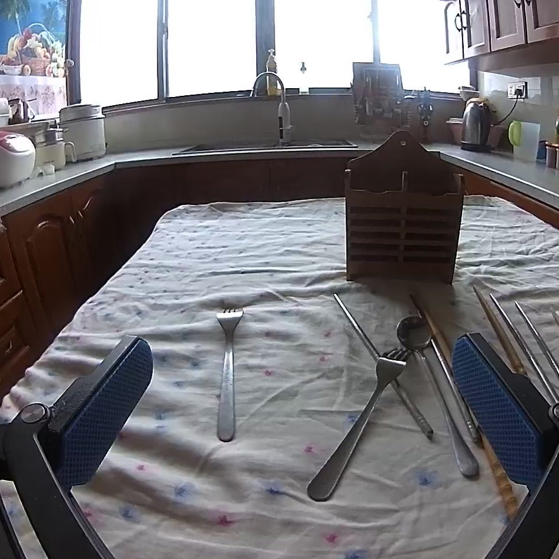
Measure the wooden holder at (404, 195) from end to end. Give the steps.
True span ≈ 19.2 cm
Edge pixels: (401, 278), (406, 132)
Apparent span = sqrt((406 - 401)^2 + (278 - 132)^2) = 146 px
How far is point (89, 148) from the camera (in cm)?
162.5
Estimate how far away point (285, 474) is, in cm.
19.2
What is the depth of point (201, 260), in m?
0.526
